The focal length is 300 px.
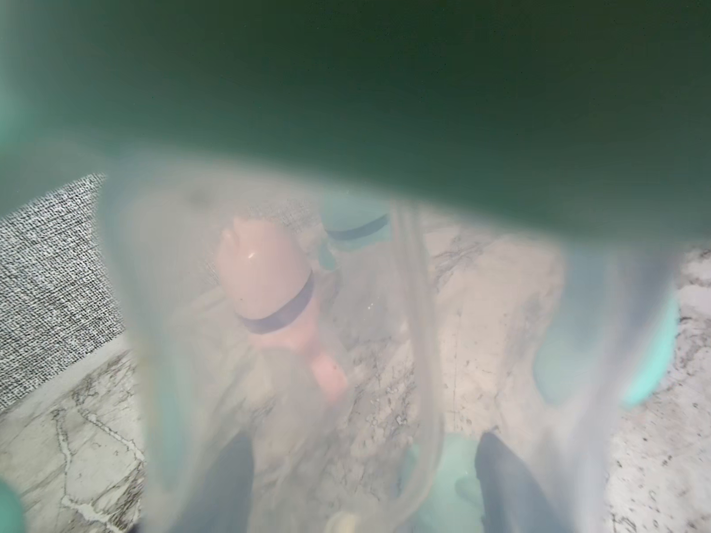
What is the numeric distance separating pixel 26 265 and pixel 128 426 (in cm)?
28.5

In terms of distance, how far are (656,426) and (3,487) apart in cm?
57.1

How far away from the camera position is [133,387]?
355mm

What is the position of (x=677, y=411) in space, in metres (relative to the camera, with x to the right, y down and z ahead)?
(0.216, 0.092, 0.197)

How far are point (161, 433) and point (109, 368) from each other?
17.7 centimetres

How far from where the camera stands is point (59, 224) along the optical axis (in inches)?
16.83

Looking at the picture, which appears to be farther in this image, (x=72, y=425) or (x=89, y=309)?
(x=89, y=309)

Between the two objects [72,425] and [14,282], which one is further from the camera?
[14,282]

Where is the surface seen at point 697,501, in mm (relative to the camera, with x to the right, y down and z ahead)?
(192, 124, 164)

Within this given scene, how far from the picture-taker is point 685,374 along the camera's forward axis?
0.21 metres

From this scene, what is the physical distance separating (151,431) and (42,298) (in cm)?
29.9

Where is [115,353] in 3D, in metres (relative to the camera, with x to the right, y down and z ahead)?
(-0.337, 0.115, 0.416)

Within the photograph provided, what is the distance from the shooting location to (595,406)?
0.21 meters

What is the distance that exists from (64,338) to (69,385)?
93mm

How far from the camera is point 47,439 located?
1.079ft

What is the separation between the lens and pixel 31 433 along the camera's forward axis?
0.34 meters

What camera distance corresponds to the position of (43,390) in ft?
1.30

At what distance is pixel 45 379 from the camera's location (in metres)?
0.43

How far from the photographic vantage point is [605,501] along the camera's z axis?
177 millimetres

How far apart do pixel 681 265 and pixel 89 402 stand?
65.2cm
